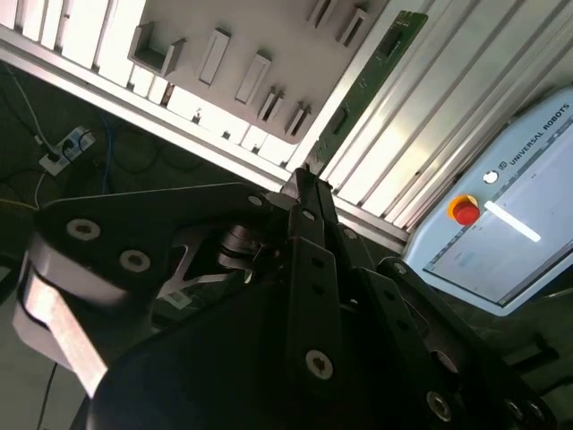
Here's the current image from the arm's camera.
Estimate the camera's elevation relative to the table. 16in
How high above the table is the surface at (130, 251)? 14in
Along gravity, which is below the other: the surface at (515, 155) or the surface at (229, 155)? the surface at (229, 155)
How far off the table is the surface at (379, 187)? 0in
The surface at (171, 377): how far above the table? 15in
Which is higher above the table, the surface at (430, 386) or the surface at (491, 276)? the surface at (430, 386)
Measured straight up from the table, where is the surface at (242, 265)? 13in
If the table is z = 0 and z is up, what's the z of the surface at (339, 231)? 12in
